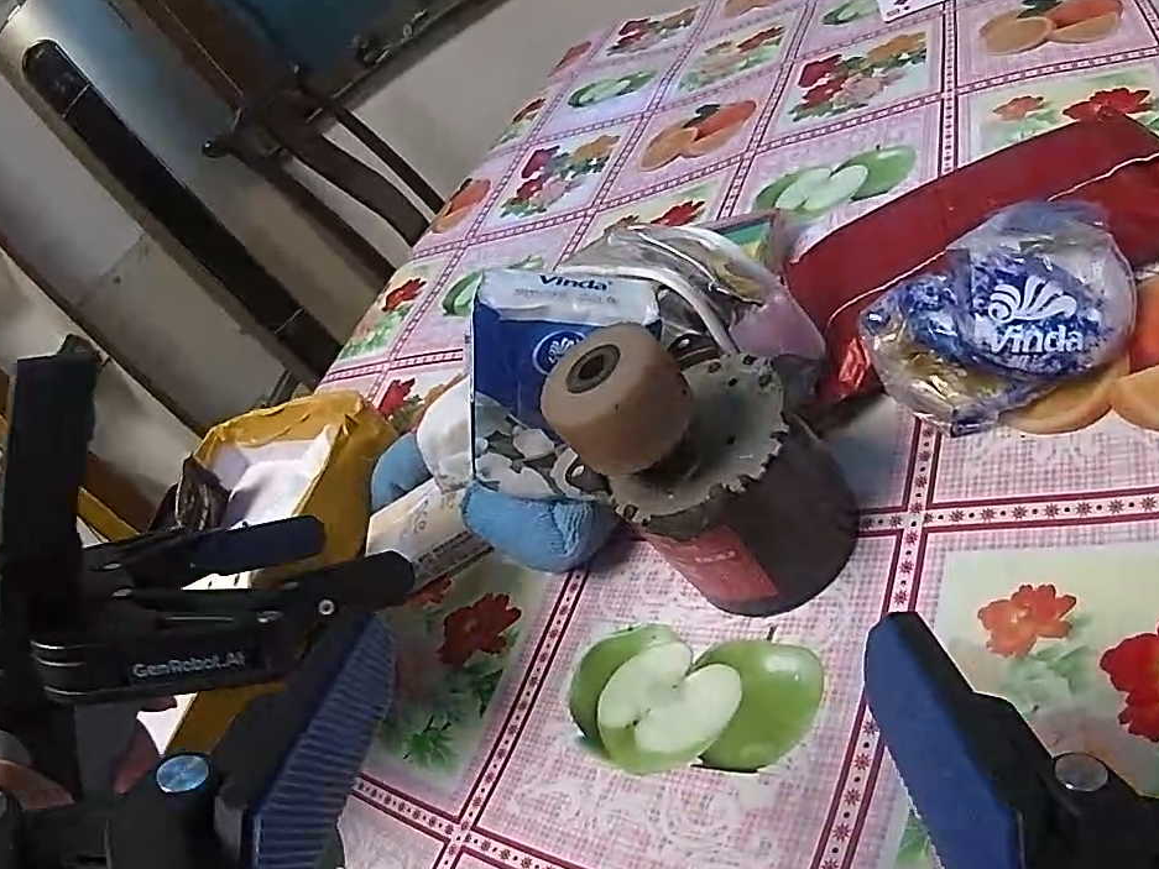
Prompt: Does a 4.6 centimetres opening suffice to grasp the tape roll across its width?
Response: yes

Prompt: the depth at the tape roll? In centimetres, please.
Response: around 16.9 centimetres

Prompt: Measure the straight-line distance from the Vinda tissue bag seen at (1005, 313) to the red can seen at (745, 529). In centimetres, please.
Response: around 9.3 centimetres

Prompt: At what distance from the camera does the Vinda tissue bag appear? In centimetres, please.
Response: around 18.8 centimetres

